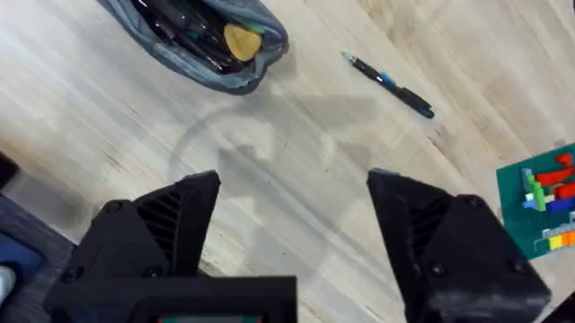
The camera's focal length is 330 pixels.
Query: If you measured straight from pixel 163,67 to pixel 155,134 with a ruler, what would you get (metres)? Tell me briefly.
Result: About 0.078 m, straight-line.
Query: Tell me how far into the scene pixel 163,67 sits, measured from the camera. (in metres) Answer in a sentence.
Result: It's about 0.375 m away.
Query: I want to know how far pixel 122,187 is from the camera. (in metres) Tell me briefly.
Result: Looks like 0.398 m.
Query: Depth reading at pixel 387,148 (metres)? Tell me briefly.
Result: Roughly 0.433 m.
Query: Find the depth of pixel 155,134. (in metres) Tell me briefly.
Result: Somewhere near 0.390 m.
